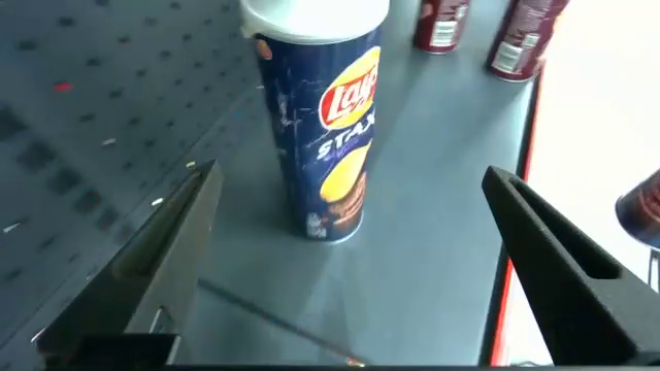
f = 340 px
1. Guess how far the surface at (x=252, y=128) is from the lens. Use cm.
40.3 centimetres
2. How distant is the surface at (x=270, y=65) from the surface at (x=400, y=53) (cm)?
36.9 centimetres
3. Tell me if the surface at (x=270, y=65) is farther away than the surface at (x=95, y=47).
No
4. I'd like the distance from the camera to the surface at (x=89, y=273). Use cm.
26.2 centimetres
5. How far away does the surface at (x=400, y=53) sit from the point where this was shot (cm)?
49.1 centimetres
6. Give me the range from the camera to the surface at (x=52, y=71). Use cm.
19.9 centimetres
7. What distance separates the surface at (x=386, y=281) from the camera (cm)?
29.0 centimetres
